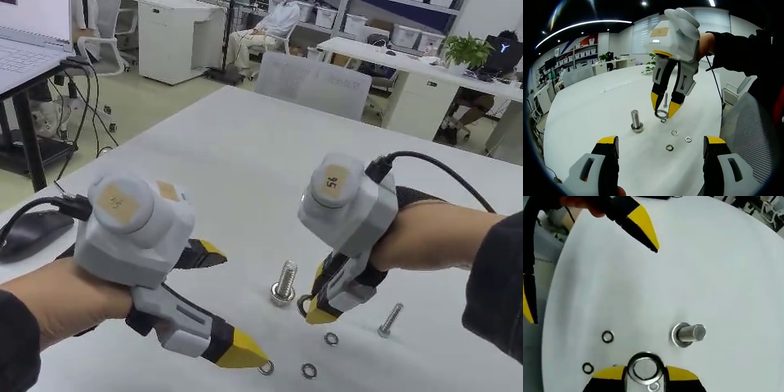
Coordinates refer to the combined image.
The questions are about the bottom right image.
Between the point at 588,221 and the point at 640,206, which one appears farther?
the point at 588,221

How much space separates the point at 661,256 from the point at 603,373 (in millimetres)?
209

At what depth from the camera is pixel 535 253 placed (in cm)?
17.7

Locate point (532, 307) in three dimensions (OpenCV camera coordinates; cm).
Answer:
(-10.8, 0.9, 8.6)

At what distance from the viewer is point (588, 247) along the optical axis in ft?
0.754

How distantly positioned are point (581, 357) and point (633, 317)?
0.340ft

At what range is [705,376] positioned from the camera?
179 mm

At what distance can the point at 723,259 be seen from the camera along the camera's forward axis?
10.23 inches

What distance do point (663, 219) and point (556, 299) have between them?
0.275 m

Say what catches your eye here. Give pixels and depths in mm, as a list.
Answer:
- large washer (645, 367): 174 mm
- large upright bolt (690, 334): 141 mm

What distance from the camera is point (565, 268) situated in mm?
210

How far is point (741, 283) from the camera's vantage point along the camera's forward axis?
9.78 inches

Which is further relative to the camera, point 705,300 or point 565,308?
point 705,300

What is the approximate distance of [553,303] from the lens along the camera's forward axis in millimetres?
186

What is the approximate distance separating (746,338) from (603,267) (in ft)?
0.978

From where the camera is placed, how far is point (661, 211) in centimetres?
28.6

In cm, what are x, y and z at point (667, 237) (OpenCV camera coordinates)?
(2.9, -11.4, 25.6)

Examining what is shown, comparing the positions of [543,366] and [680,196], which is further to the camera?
[680,196]
